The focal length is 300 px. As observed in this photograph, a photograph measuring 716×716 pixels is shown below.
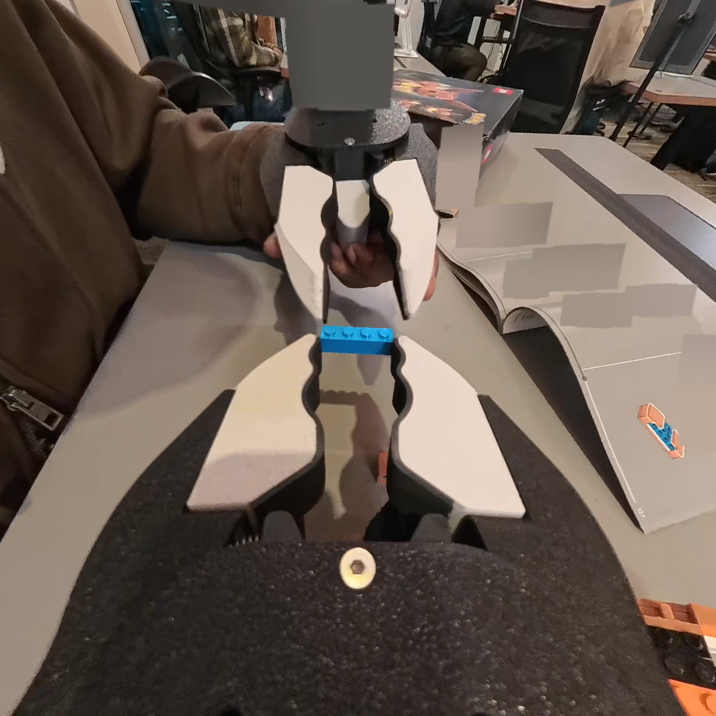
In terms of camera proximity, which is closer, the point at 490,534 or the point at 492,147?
the point at 490,534

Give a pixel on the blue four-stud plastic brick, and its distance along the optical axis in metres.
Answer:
(356, 341), 0.132 metres

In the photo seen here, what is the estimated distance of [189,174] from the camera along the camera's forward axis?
275 millimetres

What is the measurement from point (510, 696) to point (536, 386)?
0.23 meters

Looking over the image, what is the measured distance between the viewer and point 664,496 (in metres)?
0.18

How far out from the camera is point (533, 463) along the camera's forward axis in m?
0.07

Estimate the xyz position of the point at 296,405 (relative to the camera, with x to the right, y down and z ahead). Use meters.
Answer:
(-0.018, 0.014, 0.088)

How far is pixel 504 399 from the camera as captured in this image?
0.22m

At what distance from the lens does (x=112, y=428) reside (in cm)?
19.3

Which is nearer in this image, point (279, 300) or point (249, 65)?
point (279, 300)

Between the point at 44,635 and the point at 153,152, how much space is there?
344mm

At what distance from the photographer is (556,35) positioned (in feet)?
4.91

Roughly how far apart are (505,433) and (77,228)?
0.29 m

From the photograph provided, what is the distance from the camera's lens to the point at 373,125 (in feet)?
0.56

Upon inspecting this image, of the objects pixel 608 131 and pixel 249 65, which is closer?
pixel 249 65

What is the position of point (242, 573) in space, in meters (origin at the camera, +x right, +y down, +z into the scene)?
(-0.019, 0.035, 0.049)

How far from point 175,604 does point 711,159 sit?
4.96 m

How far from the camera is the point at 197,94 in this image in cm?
37.8
